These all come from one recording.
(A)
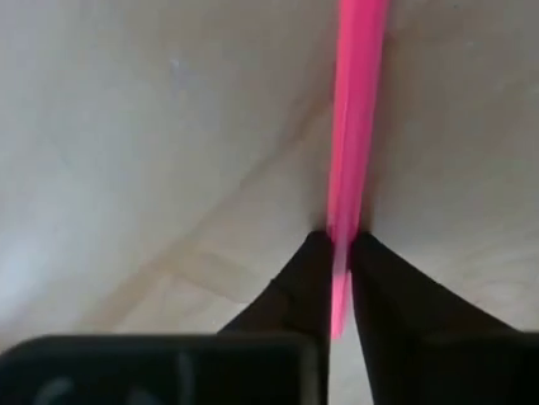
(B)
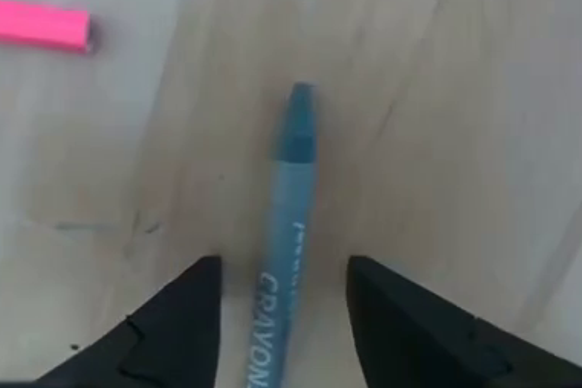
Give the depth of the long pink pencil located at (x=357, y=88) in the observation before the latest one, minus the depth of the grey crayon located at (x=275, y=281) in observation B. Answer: -29 millimeters
